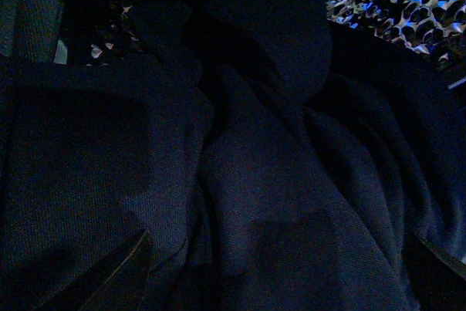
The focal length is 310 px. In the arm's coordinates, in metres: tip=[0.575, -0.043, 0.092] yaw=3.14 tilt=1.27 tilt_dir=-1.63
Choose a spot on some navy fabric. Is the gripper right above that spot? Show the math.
Navy fabric: pixel (270, 227)
Where the gripper would land: (256, 281)
Error right in the image ≈ 0.005 m
Error up in the image ≈ 0.022 m
Image right, in the arm's axes = (cos(yaw), sin(yaw)) = (cos(3.14), sin(3.14)) = (-1.000, 0.002)
Image up, in the arm's axes = (-sin(yaw), cos(yaw)) = (-0.002, -1.000)
Move = error right * image right + error up * image up = 0.005 * (-1.000, 0.002) + 0.022 * (-0.002, -1.000) = (-0.005, -0.022) m
Goal = tip + move = (0.575, -0.043) + (-0.005, -0.022) = (0.570, -0.065) m
Length of the move = sqrt((-0.005)^2 + (-0.022)^2) = 0.023 m
Lined up (within 0.02 m)? 0.023 >= 0.02, so no
